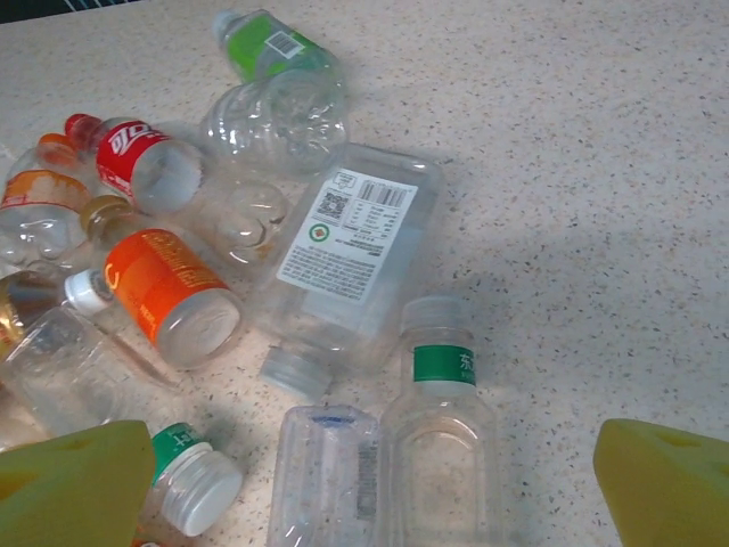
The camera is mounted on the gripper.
### Tell me: the green-banded bottle at (437, 445) or pixel (594, 124), which is nearer the camera? Return JSON.
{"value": "green-banded bottle at (437, 445)"}

### How far off is the green-banded bottle at (437, 445) from pixel (202, 514)? Give it in centimetres. Return JSON.
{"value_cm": 13.2}

### Need depth of pixel (71, 406) from the camera. Give it in centimetres. Return JSON.
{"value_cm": 30.8}

### does the camera sit more than 33 centimeters from pixel (202, 514)
Return JSON.
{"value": false}

### Compare the depth of pixel (404, 34) and pixel (286, 127); which is closer to the camera? Return JSON.
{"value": "pixel (286, 127)"}

### Compute the norm of the vector from pixel (594, 124) to pixel (404, 34). Give it in centimetres. Return JSON.
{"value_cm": 19.4}

### Is pixel (506, 390) less than 36 centimeters from the camera? Return JSON.
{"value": true}

